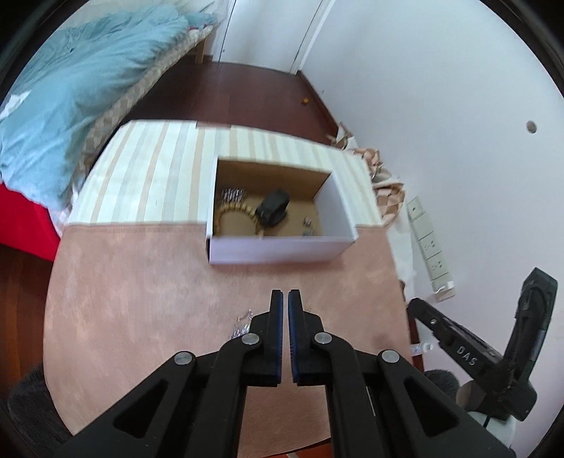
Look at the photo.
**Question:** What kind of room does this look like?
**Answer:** It looks like a bedroom, with a bed in one corner.

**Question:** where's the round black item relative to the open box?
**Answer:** inside the box

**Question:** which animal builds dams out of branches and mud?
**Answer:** the beaver

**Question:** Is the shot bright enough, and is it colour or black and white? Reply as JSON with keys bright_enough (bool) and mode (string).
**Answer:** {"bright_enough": true, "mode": "colour"}

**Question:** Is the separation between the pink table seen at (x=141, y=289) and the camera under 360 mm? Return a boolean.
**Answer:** true

